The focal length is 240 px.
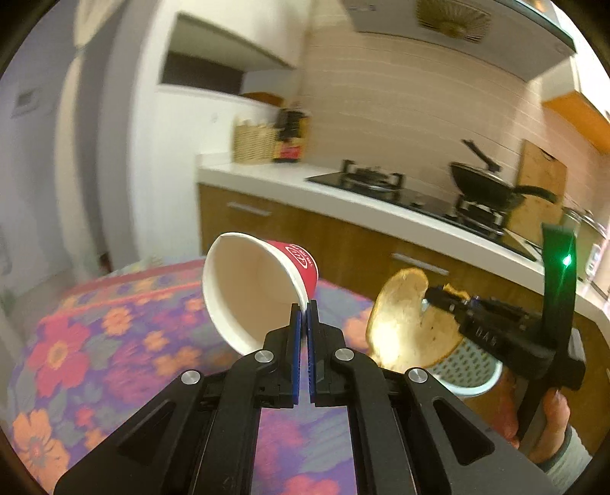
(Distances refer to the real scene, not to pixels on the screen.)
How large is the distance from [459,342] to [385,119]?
1.015 m

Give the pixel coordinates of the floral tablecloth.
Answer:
[76,343]

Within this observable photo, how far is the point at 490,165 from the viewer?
558 mm

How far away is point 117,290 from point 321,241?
0.469m

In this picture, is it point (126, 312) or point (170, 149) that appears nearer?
point (126, 312)

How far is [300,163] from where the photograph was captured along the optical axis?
1048mm

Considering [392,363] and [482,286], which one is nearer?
[392,363]

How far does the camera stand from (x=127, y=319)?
240mm

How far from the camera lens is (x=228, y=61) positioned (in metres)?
0.816

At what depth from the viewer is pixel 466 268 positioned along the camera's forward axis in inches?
17.92

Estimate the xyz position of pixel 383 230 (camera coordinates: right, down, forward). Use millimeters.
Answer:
(175, -48, 501)

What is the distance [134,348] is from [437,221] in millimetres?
637

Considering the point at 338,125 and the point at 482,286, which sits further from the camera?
the point at 338,125

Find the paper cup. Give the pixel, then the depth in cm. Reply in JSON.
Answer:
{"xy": [259, 289], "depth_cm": 15.8}

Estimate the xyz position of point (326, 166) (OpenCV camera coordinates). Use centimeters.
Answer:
(10.3, -41.2, 108.1)

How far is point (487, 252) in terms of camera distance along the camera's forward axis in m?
0.407

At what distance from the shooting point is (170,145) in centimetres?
53.0

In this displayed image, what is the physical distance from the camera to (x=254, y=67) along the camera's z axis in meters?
0.932

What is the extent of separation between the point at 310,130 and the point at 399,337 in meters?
1.077
